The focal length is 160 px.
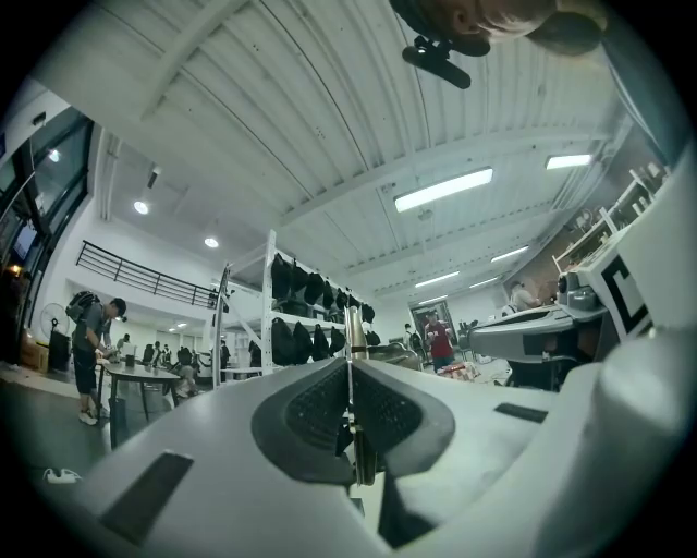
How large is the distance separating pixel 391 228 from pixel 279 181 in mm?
1843

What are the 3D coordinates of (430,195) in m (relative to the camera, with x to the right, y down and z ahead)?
(0.910, -0.922, 1.596)

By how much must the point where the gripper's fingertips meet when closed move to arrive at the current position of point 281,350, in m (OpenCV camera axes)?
(-0.344, 0.307, 0.647)

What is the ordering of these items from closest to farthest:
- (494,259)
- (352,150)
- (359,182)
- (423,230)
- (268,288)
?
(268,288) < (352,150) < (359,182) < (423,230) < (494,259)

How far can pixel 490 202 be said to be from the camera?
7.173ft

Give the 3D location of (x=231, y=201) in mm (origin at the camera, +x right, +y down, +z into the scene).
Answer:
(-1302, -870, 1511)

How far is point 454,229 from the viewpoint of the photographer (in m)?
2.860

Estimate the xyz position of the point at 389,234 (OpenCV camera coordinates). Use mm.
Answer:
(726, -780, 2810)

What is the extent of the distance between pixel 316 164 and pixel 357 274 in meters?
2.523

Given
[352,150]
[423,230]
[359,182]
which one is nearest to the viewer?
[352,150]

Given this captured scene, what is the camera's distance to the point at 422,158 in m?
1.425

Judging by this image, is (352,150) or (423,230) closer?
(352,150)

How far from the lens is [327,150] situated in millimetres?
1384

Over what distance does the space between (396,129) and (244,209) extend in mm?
1846

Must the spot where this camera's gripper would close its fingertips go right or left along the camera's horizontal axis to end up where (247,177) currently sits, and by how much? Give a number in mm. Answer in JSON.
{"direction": "left", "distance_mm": 1095}

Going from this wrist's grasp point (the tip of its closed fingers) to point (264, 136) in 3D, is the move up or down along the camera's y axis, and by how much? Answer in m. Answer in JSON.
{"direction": "up", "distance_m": 1.348}

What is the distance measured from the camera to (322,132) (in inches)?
47.49

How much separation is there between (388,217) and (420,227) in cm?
64.8

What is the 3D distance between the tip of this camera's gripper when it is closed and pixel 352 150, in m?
1.878

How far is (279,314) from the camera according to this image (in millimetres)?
898

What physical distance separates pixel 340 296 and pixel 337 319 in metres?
0.312

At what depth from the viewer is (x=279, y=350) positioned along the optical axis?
2.474 feet

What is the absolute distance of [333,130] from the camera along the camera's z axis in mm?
1200

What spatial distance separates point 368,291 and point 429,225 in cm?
268.8

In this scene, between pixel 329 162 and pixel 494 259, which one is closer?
pixel 329 162

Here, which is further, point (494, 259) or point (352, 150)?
point (494, 259)

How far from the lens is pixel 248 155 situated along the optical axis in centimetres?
124.1
